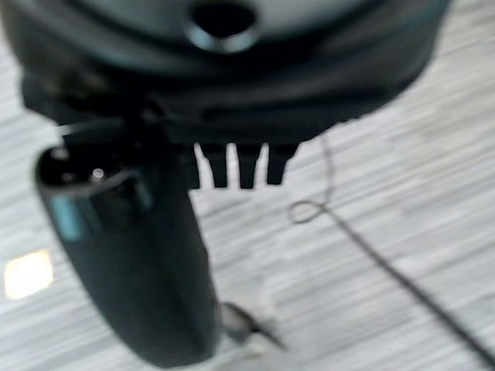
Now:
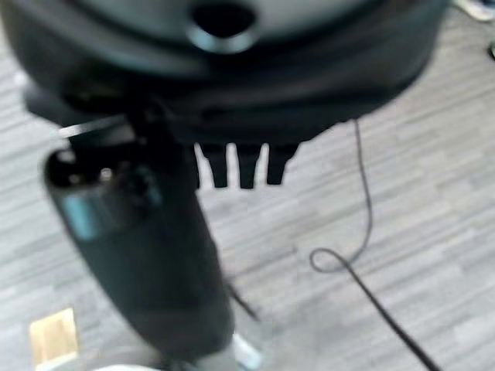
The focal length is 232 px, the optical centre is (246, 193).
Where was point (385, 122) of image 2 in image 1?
hidden
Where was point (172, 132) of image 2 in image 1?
on the gripper
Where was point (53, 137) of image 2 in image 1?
hidden
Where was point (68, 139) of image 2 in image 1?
on the gripper
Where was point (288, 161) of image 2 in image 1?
on the gripper
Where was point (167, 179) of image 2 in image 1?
on the gripper
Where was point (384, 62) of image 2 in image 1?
on the gripper
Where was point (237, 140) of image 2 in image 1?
on the gripper
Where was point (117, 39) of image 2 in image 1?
on the gripper
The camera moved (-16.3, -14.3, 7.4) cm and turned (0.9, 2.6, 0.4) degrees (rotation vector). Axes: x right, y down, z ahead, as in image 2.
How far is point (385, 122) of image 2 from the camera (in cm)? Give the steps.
In image 1: hidden, so can't triangulate
Depth by eye ≈ 83.7 cm
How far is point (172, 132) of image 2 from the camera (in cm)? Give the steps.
In image 1: it moves with the camera, so can't triangulate
Depth by eye ≈ 7.0 cm
